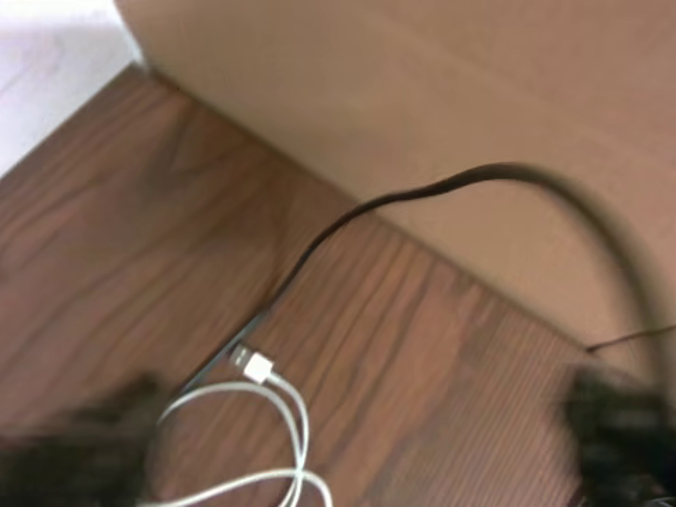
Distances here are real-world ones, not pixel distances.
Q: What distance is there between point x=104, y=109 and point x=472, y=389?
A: approx 34.6 cm
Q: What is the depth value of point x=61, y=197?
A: It's roughly 33.8 cm from the lens.
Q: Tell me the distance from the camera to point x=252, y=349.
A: Depth: 30.0 cm.
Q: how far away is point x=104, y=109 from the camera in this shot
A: Approximately 36.5 cm.
